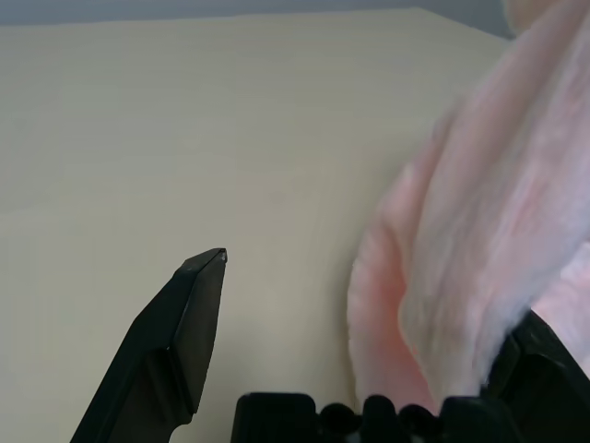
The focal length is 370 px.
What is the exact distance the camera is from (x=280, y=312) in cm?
23.9

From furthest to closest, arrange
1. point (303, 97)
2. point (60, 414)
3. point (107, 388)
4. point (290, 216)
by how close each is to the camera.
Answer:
point (303, 97), point (290, 216), point (60, 414), point (107, 388)

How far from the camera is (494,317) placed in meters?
0.085

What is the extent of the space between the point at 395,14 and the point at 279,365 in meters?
0.944

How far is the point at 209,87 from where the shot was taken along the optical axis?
0.505 metres

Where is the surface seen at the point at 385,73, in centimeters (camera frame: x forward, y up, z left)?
(58.1, 24.4, -14.5)

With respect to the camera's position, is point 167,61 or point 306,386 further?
point 167,61

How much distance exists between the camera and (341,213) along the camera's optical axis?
0.317 m

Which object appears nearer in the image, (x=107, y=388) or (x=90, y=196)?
(x=107, y=388)

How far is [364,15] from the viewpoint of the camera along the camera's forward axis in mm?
869

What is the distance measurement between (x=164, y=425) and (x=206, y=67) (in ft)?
1.872

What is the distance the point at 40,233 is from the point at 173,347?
268 millimetres

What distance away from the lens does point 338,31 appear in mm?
750

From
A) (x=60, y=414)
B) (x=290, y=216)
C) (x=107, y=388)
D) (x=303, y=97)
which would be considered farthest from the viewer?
(x=303, y=97)

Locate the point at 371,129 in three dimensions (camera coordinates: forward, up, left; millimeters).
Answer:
(436, 115, -91)

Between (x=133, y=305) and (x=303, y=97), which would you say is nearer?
(x=133, y=305)

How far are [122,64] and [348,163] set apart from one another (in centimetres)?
40.9

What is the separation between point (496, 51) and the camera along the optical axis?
0.712 m

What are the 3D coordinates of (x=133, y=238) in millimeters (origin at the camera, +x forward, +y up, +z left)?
(282, -10, 125)

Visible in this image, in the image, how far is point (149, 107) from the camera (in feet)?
1.476

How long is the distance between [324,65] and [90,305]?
0.506 metres

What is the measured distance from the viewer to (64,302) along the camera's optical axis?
9.31 inches

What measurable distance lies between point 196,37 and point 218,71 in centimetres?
18.1
